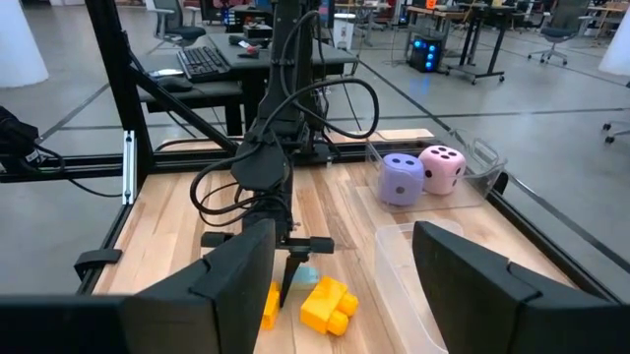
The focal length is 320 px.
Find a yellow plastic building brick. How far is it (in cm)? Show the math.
Pixel: (329, 306)
Edge pixels: (317, 331), (341, 282)
Size in the image = √((341 - 317)² + (331 - 282)²) = 55 px
Real size ≈ 7.0 cm
Distance from the camera = focal length × real size / size in the image = 320 × 7.0 / 55 = 40.7 cm
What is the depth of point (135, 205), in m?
0.620
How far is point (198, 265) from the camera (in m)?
0.072
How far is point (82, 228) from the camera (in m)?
1.819
